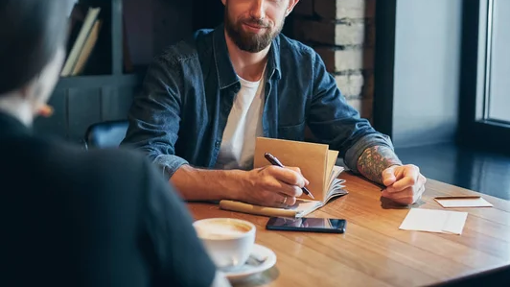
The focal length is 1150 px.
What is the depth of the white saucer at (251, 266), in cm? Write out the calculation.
Opposite edges: (230, 280), (268, 248)
Real size parallel to the image plane ≈ 7.6 cm
Size in pixels = √((268 - 230)² + (280 - 248)²) = 50 px
Distance from the camera = focal length × real size / size in pixels = 1150 × 7.6 / 50 = 174.8 cm
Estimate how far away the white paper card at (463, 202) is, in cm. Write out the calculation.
Opposite edges: (437, 202), (488, 201)
Real size parallel to the image plane ≈ 9.8 cm
Size in pixels = √((488 - 437)² + (202 - 201)²) = 51 px
Distance from the camera = focal length × real size / size in pixels = 1150 × 9.8 / 51 = 221.0 cm
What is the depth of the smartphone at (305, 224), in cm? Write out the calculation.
Opposite edges: (266, 223), (345, 226)
Real size parallel to the image plane ≈ 13.9 cm
Size in pixels = √((345 - 266)² + (226 - 223)²) = 79 px
Distance from the camera = focal length × real size / size in pixels = 1150 × 13.9 / 79 = 202.3 cm
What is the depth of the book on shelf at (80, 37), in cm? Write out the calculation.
Opposite edges: (96, 7), (66, 76)
Real size parallel to the image plane ≈ 20.9 cm
Size in pixels = √((96 - 66)² + (76 - 7)²) = 75 px
Distance from the camera = focal length × real size / size in pixels = 1150 × 20.9 / 75 = 320.5 cm
